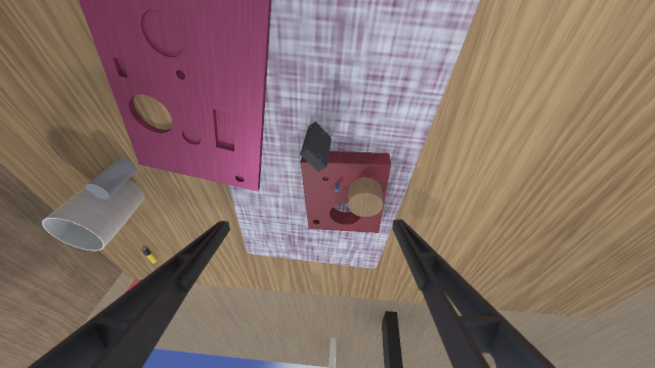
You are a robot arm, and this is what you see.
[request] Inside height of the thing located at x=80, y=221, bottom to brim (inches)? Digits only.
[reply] 3.1
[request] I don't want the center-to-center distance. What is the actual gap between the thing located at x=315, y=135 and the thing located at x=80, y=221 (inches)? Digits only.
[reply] 10.9
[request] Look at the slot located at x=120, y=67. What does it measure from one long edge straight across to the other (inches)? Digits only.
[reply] 0.3
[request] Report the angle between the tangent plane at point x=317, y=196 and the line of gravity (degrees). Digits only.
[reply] 90
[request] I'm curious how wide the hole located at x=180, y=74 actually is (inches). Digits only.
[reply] 0.3
